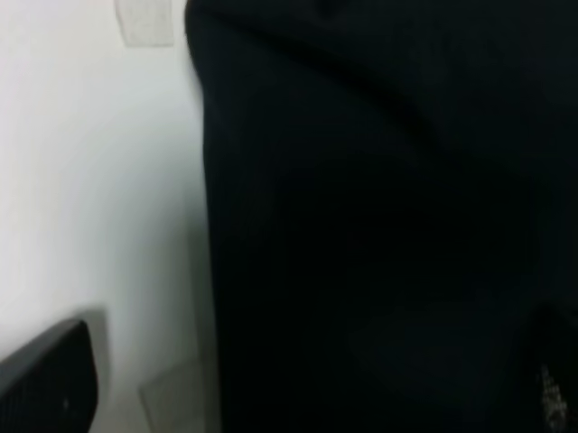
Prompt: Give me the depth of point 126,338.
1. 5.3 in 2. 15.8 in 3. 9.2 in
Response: 1.

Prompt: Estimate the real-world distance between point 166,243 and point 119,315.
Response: 0.8 in.

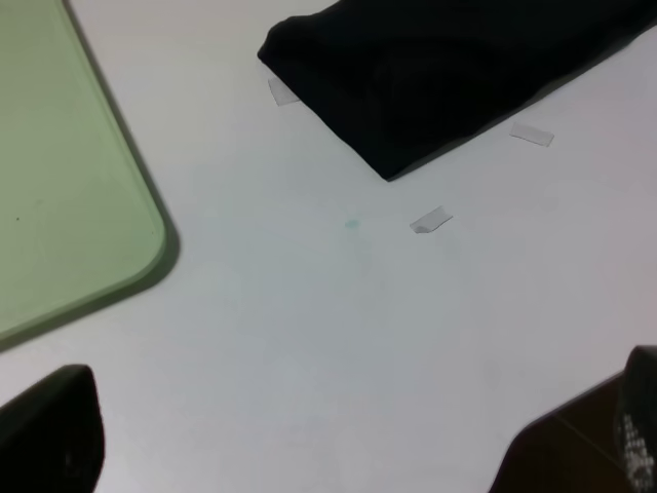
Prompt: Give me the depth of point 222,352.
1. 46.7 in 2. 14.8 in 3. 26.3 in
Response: 2.

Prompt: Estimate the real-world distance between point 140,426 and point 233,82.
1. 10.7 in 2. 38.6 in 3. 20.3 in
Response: 1.

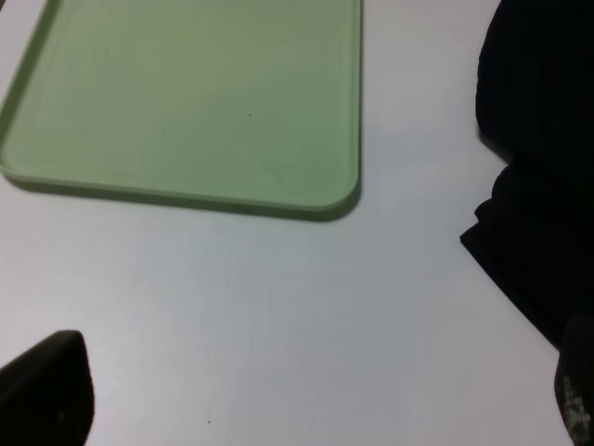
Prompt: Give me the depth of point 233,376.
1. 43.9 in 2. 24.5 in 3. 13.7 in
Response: 3.

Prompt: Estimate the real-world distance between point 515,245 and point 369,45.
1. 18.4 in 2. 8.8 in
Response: 2.

